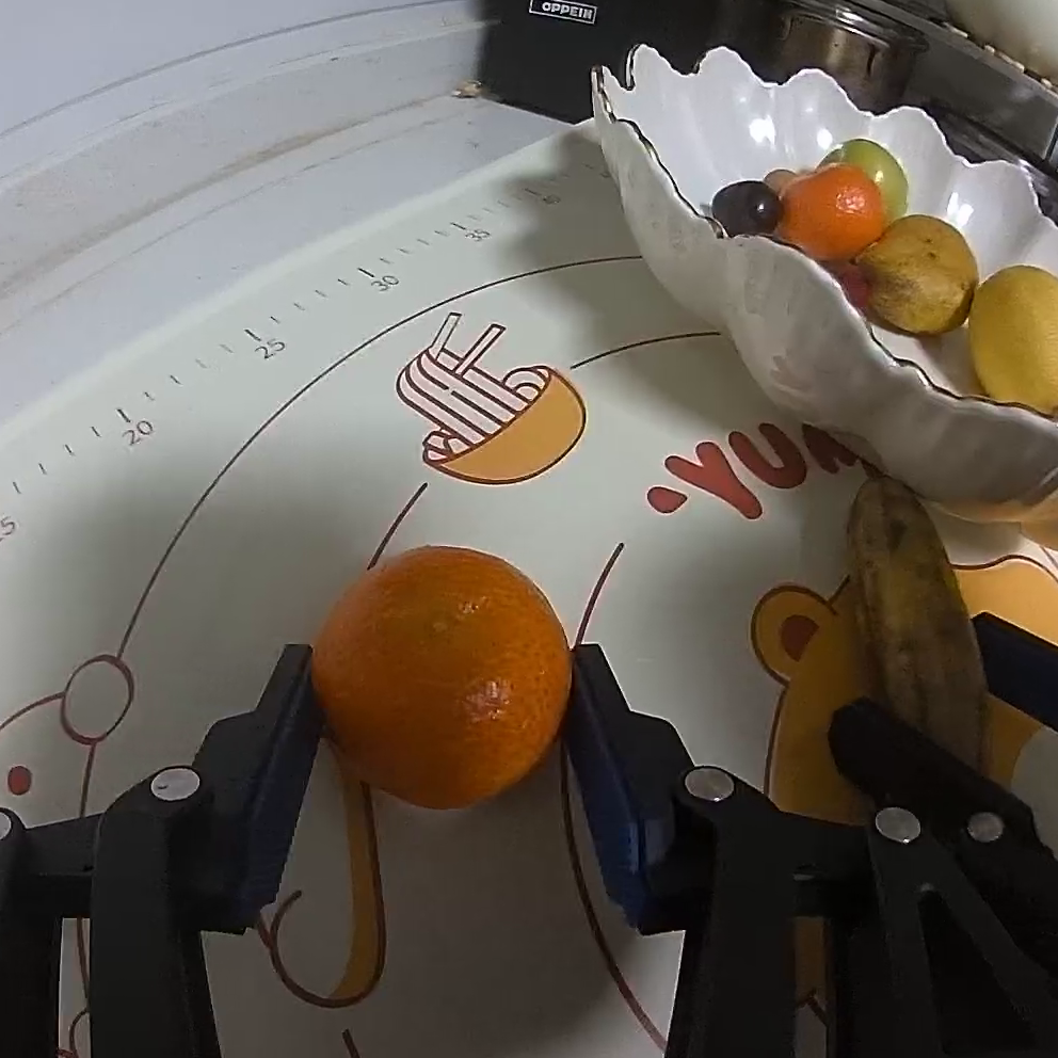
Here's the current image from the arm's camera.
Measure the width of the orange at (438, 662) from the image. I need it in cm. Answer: 4.2
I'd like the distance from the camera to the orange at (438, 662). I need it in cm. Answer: 9.7
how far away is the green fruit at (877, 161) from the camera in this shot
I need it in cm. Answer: 21.8
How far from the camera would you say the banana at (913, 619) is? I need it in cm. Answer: 11.3
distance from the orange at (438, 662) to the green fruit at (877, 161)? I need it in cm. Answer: 28.9
